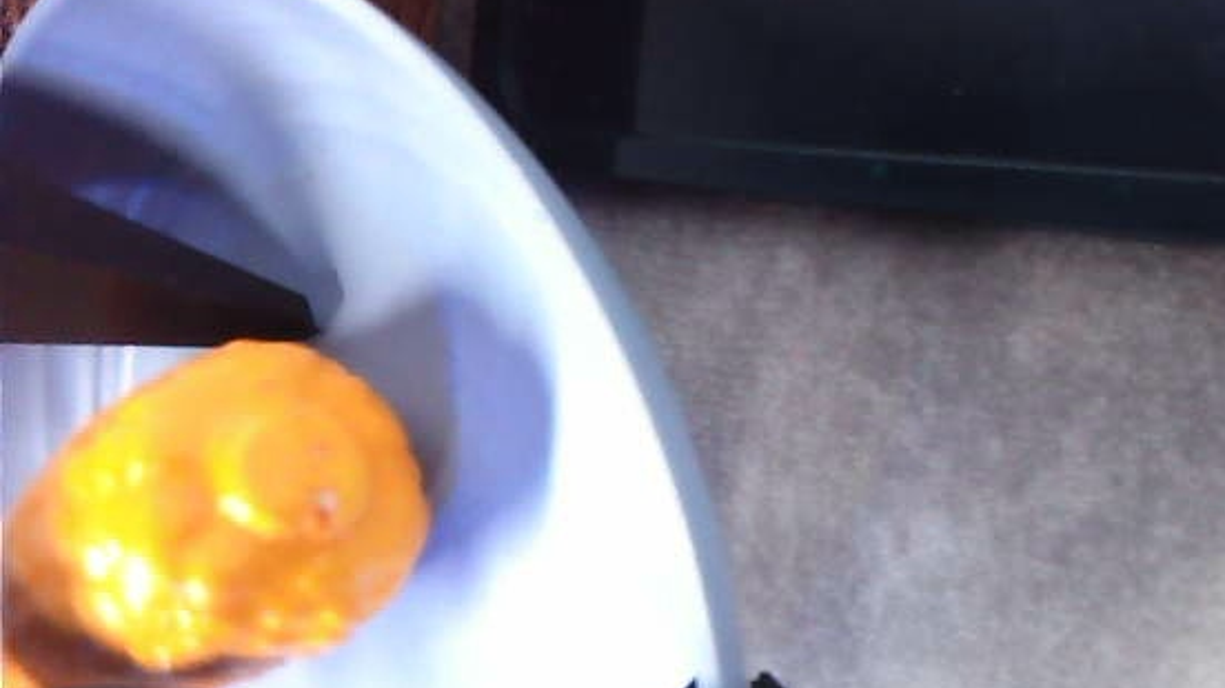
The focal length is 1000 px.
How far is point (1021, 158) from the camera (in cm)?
18.5
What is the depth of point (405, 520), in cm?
14.0
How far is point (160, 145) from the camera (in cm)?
15.5
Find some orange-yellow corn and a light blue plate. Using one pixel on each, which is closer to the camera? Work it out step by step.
Orange-yellow corn: pixel (225, 513), depth: about 12.3 cm
Light blue plate: pixel (558, 671), depth: about 14.3 cm
Compare the depths: 12.3 < 14.3
Closer to the camera: orange-yellow corn
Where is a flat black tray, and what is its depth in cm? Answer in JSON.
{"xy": [999, 69], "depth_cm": 18.6}
